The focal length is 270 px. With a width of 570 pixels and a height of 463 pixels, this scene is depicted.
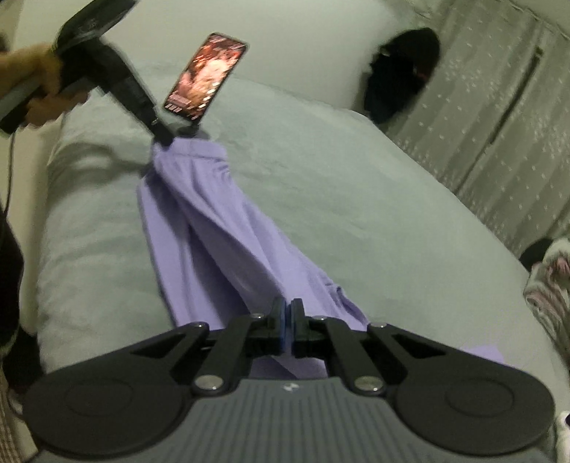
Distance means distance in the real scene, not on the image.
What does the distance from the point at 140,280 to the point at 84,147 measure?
22.9 cm

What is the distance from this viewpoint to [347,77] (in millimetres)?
2170

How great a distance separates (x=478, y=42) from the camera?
1.585 meters

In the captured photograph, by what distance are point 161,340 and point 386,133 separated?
277.6cm

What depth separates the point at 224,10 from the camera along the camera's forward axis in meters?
1.287

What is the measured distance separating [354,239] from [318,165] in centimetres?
23.6

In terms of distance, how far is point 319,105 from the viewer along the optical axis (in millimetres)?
1363

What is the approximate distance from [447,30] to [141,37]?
8.687 ft

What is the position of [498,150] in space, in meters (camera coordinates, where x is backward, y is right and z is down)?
(-1.696, 1.779, -0.695)

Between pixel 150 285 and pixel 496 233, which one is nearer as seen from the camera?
pixel 150 285

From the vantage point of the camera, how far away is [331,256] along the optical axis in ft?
1.087

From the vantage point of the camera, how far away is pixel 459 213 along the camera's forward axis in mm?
994

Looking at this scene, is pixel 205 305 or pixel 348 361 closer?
pixel 348 361

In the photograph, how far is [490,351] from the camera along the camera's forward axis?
1.034ft

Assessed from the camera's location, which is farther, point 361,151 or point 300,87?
point 300,87

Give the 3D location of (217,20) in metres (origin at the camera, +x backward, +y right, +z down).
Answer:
(-1.321, -0.435, -1.349)

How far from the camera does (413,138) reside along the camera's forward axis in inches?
89.50

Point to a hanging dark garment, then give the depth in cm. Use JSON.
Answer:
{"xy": [400, 71], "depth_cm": 199.2}
